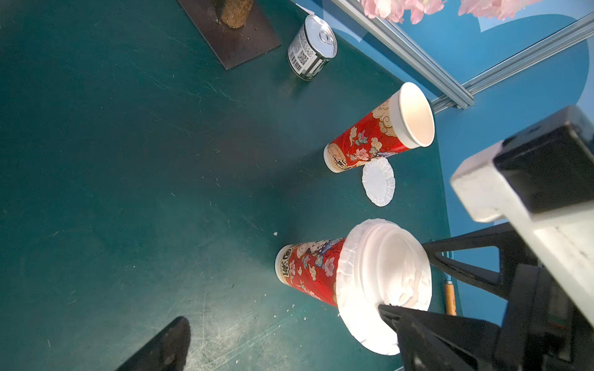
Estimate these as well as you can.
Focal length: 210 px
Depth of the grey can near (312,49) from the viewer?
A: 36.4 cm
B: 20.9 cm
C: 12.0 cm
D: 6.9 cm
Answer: A
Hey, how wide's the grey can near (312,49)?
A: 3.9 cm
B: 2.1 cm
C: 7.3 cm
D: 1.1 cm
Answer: C
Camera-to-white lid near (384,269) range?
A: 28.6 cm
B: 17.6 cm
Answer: B
